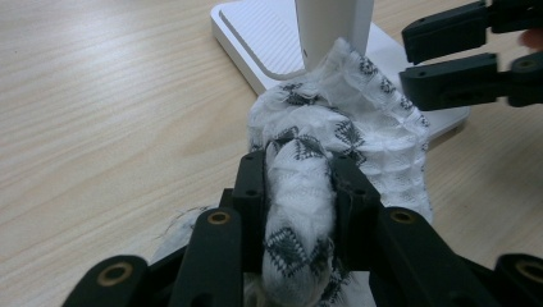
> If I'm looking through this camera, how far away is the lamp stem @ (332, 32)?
roughly 3.5 in
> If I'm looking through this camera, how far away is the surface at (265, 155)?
roughly 3.7 in
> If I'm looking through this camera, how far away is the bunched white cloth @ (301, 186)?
roughly 3.0 in
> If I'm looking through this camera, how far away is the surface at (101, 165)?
roughly 6.0 in
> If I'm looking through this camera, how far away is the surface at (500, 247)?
roughly 5.6 in
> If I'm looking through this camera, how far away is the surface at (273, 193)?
roughly 3.1 in
